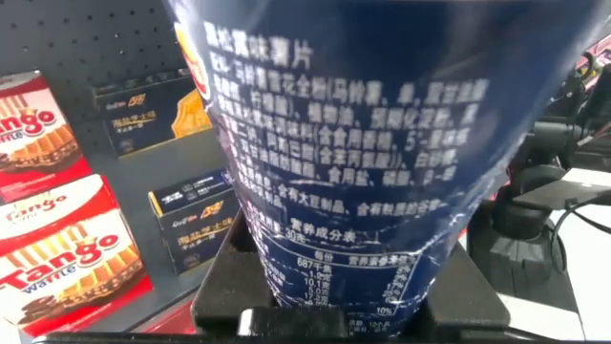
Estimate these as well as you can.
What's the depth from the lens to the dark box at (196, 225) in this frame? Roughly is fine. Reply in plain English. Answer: Close to 0.29 m.
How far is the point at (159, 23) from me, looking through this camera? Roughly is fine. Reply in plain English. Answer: I'd say 0.39 m.
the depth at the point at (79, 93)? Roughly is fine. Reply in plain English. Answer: Somewhere near 0.36 m.
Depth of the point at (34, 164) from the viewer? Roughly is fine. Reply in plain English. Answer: Somewhere near 0.33 m.
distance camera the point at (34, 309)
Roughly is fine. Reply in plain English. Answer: 0.23 m, roughly.
